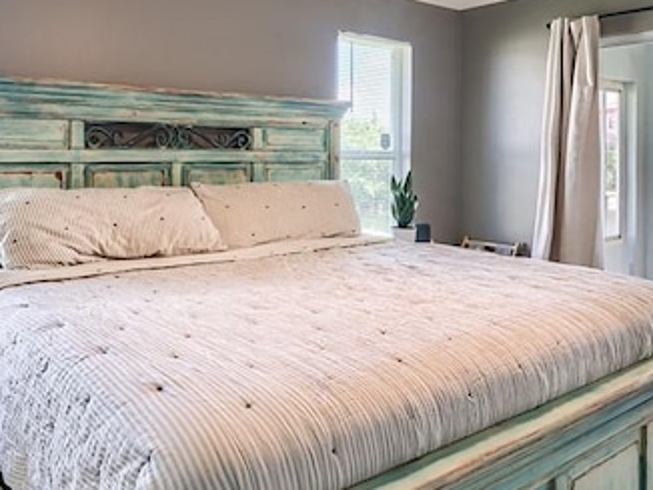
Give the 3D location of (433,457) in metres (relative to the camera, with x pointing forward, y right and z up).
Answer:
(1.45, 0.23, -0.45)

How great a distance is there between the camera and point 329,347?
1587mm

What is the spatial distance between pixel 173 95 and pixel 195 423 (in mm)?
2337

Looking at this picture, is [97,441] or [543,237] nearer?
[97,441]

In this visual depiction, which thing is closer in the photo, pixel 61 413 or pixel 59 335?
pixel 61 413

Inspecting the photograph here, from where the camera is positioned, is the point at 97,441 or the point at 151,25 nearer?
the point at 97,441

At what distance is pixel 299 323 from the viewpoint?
5.92 ft

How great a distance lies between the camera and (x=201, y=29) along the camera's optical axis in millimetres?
3476

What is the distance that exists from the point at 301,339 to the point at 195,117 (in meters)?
2.02

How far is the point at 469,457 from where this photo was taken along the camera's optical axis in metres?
1.46

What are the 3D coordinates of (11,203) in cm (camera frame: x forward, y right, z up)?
(261, -125, 18)

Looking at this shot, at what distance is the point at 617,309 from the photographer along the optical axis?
6.62 ft

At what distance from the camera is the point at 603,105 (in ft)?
14.7

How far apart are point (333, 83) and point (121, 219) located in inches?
73.2

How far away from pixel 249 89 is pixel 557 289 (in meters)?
2.21

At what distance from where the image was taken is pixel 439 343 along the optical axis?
1.62 m

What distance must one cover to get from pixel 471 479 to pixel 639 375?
0.77 m

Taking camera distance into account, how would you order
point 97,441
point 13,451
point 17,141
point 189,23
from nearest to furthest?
point 97,441 → point 13,451 → point 17,141 → point 189,23

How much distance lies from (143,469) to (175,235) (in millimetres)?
1765

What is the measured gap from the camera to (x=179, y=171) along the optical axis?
3319 millimetres

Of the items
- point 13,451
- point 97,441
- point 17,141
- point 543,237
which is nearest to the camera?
point 97,441

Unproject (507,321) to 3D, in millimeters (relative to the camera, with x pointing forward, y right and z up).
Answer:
(1803, 501, -203)

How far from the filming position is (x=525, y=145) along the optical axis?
14.6 feet
